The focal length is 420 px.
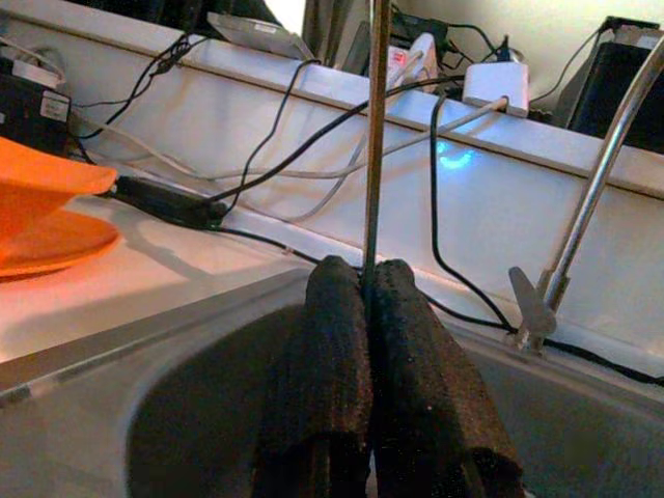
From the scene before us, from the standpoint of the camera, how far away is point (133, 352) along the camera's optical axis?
207 millimetres

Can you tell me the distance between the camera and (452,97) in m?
0.520

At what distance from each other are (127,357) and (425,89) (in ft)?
1.482

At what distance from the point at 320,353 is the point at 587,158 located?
501 millimetres

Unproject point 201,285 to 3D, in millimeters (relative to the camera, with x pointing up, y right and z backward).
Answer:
(-36, -110, -348)

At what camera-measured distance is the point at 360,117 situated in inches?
21.00

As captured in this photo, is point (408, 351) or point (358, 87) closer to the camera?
point (408, 351)

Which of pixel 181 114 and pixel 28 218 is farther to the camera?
pixel 181 114

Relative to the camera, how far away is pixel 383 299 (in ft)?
0.259

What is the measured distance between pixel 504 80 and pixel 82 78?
635 mm

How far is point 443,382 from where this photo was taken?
2.36 inches

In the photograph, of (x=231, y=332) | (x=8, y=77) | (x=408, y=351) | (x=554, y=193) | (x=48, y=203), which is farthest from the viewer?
(x=8, y=77)

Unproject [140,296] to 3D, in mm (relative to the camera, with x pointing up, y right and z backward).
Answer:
(-36, -133, -285)

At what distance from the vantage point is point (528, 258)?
50.2cm

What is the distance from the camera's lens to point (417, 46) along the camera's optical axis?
0.519 meters

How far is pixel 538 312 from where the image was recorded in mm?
424

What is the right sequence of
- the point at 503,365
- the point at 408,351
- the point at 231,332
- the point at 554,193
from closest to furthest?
the point at 408,351, the point at 231,332, the point at 503,365, the point at 554,193

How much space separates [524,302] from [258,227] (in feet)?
1.151

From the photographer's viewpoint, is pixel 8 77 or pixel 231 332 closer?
pixel 231 332

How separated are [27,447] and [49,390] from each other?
0.031 metres

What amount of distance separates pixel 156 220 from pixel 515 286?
1.398ft

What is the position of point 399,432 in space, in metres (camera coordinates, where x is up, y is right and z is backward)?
(-0.028, 0.010, -0.060)

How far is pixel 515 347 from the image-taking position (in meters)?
0.457
